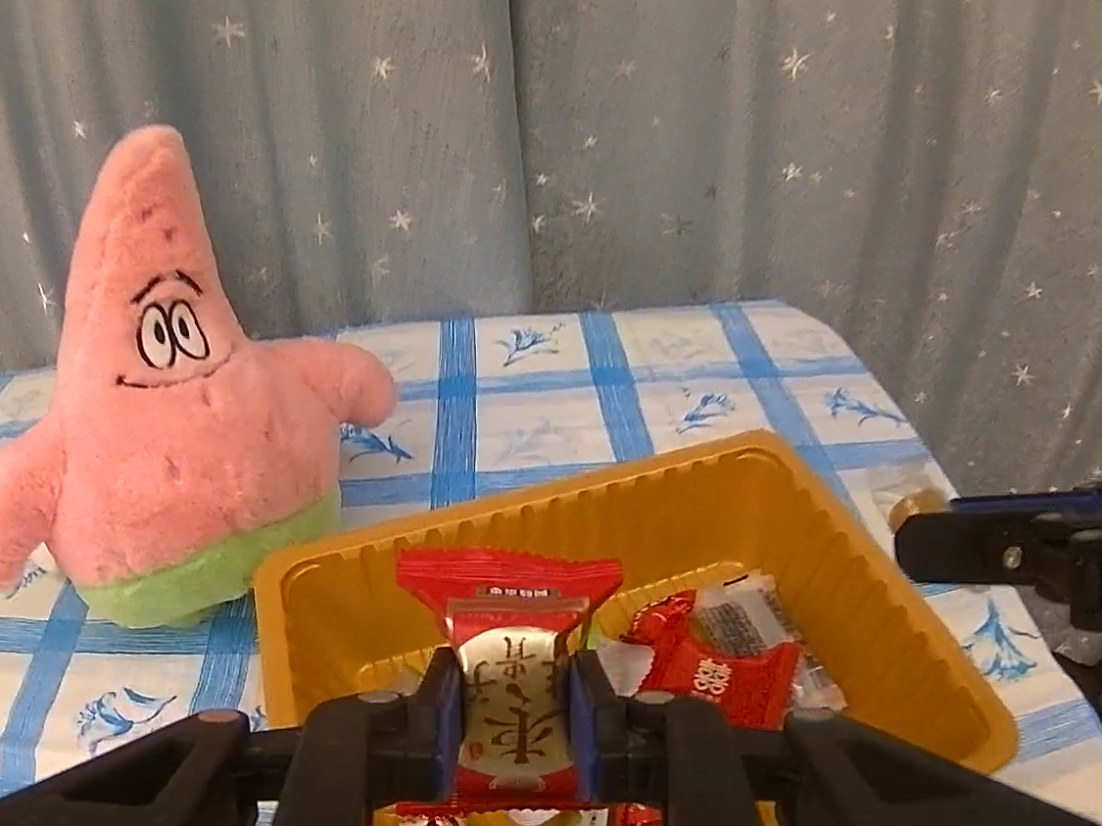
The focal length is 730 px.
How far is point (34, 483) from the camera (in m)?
0.284
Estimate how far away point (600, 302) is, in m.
0.703
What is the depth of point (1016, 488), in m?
0.844
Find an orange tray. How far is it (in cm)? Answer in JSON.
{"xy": [702, 514], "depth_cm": 37.5}
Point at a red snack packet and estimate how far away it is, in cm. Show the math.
Location: (506, 611)
Opposite edges: (509, 553), (509, 807)
Size in the image = 807 - 553 = 254 px
Real size ≈ 5.6 cm
Distance = focal length × real size / size in the image = 730 × 5.6 / 254 = 16.1 cm
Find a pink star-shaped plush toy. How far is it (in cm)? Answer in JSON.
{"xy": [185, 448], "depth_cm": 30.1}
